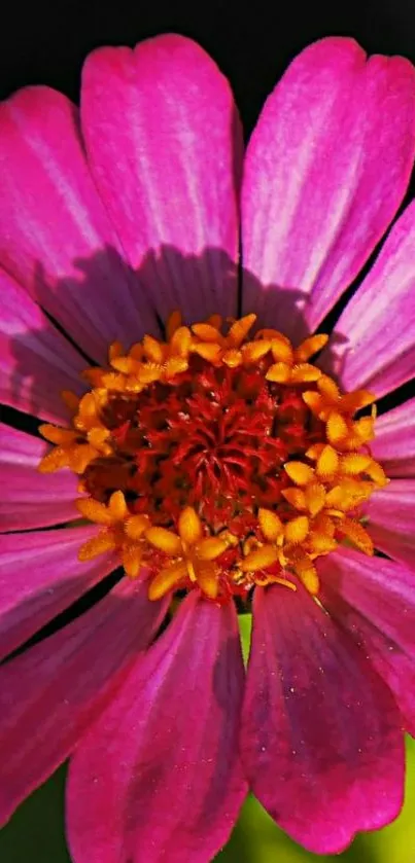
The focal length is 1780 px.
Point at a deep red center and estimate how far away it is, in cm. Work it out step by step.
Position in the image: (203, 445)
Endpoints: (85, 472), (318, 423)
Apparent span = sqrt((318 - 85)^2 + (472 - 423)^2) = 238 px
Real span: about 1.7 cm
Distance from the camera = focal length * real span / apparent span = 1780 * 1.7 / 238 = 12.7 cm
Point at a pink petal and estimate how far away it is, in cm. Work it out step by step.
Position in the image: (168, 169)
Endpoints: (141, 43), (199, 319)
Apparent span = sqrt((199 - 141)^2 + (319 - 43)^2) = 282 px
Real span: about 2.1 cm
Distance from the camera = focal length * real span / apparent span = 1780 * 2.1 / 282 = 13.3 cm
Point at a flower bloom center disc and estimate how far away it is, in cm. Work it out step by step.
Position in the image: (218, 458)
Endpoints: (42, 433), (385, 482)
Apparent span = sqrt((385 - 42)^2 + (482 - 433)^2) = 346 px
Real span: about 2.4 cm
Distance from the camera = focal length * real span / apparent span = 1780 * 2.4 / 346 = 12.3 cm
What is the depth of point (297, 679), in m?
0.117
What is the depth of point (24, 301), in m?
0.131
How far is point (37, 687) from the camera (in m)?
0.117
